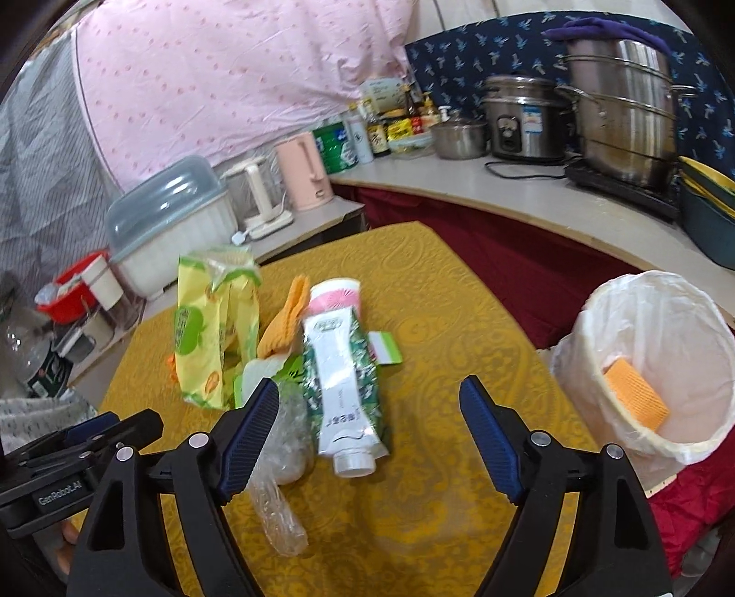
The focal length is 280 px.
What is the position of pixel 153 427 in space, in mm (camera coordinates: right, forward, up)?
(-124, 118, -68)

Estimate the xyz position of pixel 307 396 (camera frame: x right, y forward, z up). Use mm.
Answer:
(-48, 209, -68)

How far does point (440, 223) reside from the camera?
717 mm

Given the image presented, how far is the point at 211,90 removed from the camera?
23.98 inches

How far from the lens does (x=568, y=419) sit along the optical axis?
7.10 inches

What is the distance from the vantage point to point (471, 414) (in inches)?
3.78

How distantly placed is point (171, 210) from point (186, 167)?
0.461 feet

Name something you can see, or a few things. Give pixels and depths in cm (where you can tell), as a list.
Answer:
- steel steamer pot [624,109]
- rice cooker [524,119]: 53.2 cm
- green-white toothpaste tube [342,391]: 20.8 cm
- white-lined trash bin [652,367]

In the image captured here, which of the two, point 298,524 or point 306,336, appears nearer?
point 298,524

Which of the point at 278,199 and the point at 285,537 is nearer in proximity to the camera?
the point at 285,537

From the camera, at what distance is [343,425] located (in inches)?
7.39

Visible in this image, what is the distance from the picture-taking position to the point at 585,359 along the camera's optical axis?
20.3 cm

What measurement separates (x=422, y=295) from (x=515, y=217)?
239mm

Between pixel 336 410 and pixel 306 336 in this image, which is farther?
pixel 306 336

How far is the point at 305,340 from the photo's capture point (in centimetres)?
23.0

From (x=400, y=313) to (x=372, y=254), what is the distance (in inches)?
6.35

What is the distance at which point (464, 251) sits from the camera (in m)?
0.708

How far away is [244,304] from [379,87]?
1.179 meters
